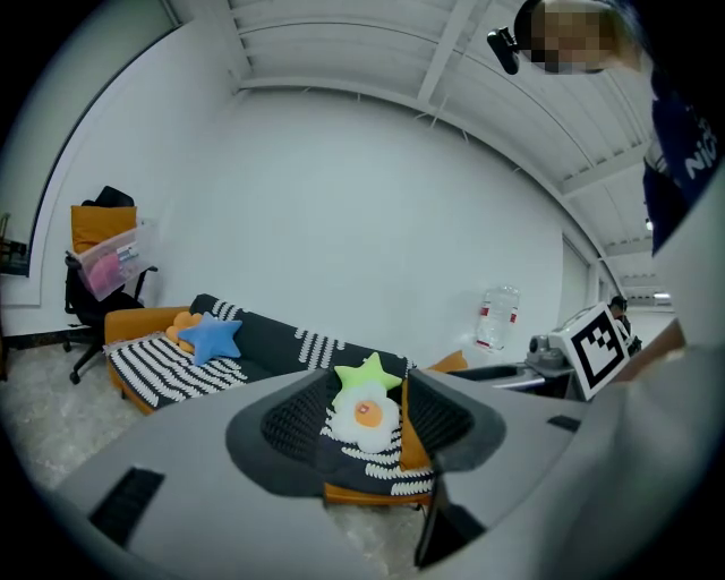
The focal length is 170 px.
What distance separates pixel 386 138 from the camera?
1.119 metres

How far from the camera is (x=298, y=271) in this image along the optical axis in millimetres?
1037

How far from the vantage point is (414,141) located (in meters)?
1.141

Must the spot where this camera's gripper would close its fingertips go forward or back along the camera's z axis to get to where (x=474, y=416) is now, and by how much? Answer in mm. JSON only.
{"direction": "back", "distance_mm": 68}

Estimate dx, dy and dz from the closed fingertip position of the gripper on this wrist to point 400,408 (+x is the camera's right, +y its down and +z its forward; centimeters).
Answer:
(16.2, 52.3, 60.9)

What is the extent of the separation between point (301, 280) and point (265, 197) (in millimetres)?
665

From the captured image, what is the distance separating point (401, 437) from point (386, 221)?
1.198 metres

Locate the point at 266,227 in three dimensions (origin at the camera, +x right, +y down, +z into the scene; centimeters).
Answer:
(-66.1, -41.7, 102.3)

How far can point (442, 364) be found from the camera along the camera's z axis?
81.6 centimetres

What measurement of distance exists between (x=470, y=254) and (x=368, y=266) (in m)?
0.779

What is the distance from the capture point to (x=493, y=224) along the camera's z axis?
118.2 cm

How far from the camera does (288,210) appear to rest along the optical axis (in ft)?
3.409

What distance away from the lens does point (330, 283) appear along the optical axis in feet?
3.458

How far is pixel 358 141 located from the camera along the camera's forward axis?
1097 mm

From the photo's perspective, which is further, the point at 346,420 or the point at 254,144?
the point at 254,144

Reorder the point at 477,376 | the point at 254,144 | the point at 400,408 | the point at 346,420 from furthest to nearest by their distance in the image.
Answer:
the point at 254,144 > the point at 400,408 > the point at 346,420 > the point at 477,376

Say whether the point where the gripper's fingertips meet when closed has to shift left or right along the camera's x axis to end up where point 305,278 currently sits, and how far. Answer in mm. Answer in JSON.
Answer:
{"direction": "left", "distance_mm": 384}

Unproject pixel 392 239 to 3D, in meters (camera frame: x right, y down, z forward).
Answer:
(0.181, -0.327, 1.098)

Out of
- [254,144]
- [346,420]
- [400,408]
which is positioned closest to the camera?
[346,420]

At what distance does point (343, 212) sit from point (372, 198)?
220 millimetres

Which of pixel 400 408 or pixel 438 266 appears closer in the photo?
pixel 400 408

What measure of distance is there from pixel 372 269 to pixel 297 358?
71.2 cm

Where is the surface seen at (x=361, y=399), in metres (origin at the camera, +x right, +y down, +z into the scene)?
(-0.015, 0.509, 0.709)

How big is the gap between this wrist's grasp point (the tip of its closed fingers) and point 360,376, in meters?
0.848

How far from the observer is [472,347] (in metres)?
1.040

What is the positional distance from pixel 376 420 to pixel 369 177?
1.440 metres

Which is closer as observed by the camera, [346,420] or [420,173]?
[346,420]
